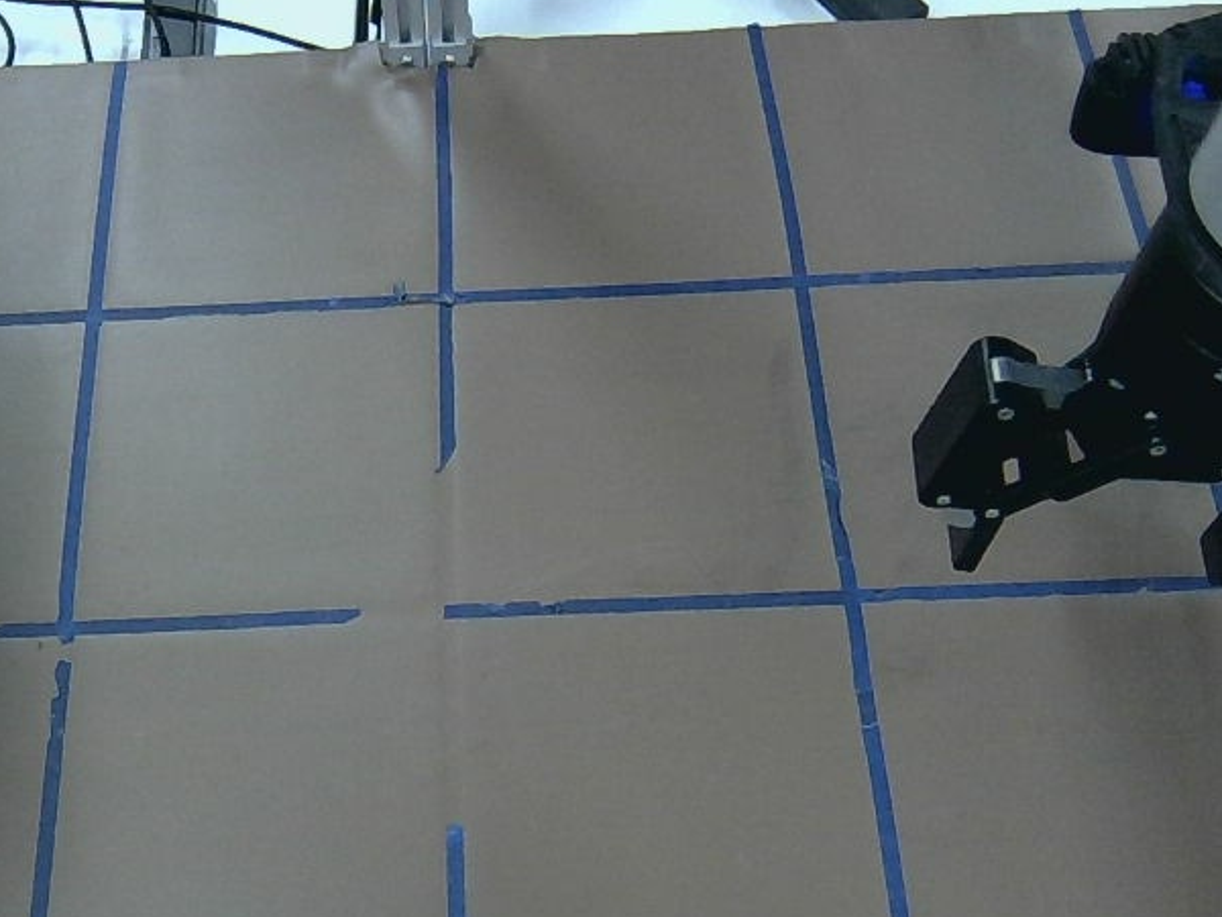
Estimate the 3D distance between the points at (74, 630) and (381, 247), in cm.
34.6
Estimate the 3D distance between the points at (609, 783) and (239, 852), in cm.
22.0
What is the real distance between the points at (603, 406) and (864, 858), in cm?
33.6
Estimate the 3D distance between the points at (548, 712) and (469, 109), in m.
0.475
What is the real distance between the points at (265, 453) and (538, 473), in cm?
18.0
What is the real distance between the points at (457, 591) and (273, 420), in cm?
17.7
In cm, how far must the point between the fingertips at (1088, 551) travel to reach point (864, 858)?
31.8
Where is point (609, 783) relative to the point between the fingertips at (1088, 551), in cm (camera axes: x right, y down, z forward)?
-13.7, 11.8, 30.5
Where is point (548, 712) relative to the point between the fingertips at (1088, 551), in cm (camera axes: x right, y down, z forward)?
-17.1, 7.8, 32.5
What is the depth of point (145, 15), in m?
1.183
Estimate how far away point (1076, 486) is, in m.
0.467
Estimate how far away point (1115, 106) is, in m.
0.433
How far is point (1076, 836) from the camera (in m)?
0.803
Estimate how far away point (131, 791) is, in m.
0.847
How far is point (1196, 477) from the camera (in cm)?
46.6
